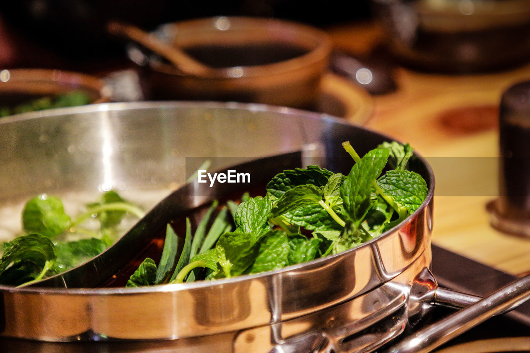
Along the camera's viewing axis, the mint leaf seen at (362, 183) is 401 mm out.
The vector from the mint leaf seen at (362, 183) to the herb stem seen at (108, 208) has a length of 190 mm.
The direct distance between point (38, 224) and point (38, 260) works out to 84 mm.
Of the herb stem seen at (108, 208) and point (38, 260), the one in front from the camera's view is point (38, 260).
